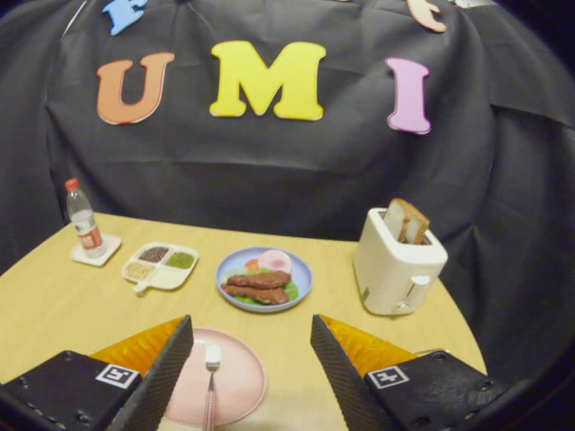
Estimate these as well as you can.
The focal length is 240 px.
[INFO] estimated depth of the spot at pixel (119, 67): 511 mm.
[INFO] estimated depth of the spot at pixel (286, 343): 354 mm.
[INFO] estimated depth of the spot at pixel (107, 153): 653 mm.
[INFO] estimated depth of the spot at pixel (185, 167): 706 mm.
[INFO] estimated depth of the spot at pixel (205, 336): 321 mm.
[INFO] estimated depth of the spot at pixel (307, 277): 507 mm.
